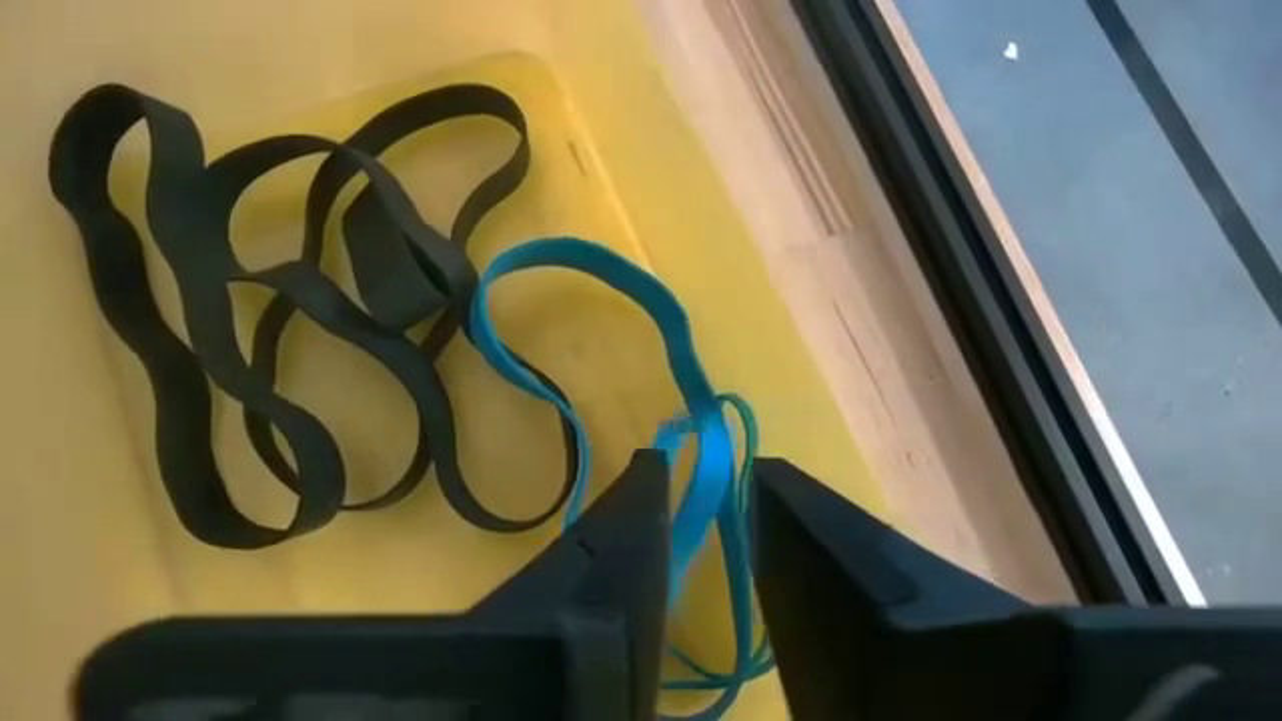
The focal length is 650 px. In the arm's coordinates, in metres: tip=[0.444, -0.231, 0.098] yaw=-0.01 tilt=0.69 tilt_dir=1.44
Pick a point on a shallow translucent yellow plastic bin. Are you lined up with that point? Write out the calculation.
Shallow translucent yellow plastic bin: pixel (269, 67)
Spot straight below the gripper: (657, 523)
Offset right in the image ≈ -0.137 m
Offset up in the image ≈ 0.150 m
Image right, in the arm's axes = (cos(yaw), sin(yaw)) = (cos(-0.01), sin(-0.01)) = (1.000, -0.010)
Image up, in the arm's axes = (-sin(yaw), cos(yaw)) = (0.010, 1.000)
Move = offset right × image right + offset up × image up = -0.137 × (1.000, -0.010) + 0.150 × (0.010, 1.000) = (-0.136, 0.151) m
Target = tip + move = (0.444, -0.231) + (-0.136, 0.151) = (0.308, -0.080) m
Length of the move = √((-0.136)² + 0.151²) = 0.203 m
Lined up (within 0.02 m)? 0.203 ≥ 0.02, so no
